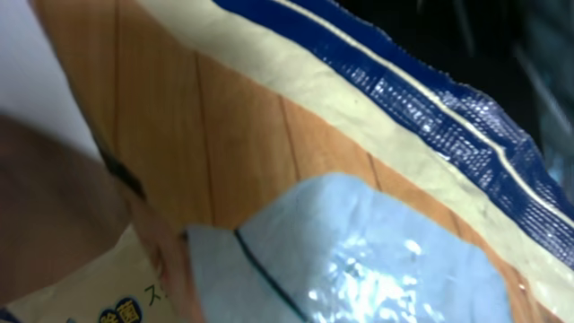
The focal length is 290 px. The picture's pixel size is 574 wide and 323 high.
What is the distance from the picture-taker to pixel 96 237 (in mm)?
518

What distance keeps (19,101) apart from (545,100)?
3.029 m

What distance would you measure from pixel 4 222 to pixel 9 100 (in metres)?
0.211

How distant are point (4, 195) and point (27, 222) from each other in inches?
2.05

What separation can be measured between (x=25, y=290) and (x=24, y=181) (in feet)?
0.564

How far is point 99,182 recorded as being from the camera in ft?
1.875

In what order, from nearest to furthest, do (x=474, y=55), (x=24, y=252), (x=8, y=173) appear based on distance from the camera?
(x=24, y=252), (x=8, y=173), (x=474, y=55)

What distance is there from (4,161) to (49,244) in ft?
0.504

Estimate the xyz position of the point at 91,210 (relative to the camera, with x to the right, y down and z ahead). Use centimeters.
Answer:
(-36.6, 8.9, 53.3)

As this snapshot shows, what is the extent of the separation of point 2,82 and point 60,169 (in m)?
0.160

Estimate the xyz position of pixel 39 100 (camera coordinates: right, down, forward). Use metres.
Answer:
(-0.431, -0.106, 0.497)

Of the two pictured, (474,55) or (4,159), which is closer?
(4,159)

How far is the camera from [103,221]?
54.3cm

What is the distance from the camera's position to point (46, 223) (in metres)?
0.466

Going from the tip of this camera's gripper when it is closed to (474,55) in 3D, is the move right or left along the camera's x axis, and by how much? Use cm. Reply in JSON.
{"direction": "right", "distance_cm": 155.3}

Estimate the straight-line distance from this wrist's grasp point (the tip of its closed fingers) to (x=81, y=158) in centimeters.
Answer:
62.4

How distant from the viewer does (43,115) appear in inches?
20.41

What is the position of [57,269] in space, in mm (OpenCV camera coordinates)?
(-362, 168, 450)

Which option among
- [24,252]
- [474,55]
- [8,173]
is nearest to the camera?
[24,252]

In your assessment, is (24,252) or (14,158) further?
(14,158)

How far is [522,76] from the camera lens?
2287 mm

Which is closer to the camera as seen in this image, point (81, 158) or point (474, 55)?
point (81, 158)

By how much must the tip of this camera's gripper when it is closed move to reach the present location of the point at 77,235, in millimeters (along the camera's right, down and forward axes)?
(-362, 92, 400)

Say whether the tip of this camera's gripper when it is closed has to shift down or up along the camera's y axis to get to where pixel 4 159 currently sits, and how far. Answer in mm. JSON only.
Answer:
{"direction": "up", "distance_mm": 38}

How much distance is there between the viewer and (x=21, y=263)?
42.0 cm

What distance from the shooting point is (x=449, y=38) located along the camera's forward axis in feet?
8.075

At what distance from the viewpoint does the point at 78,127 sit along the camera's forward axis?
55.1cm
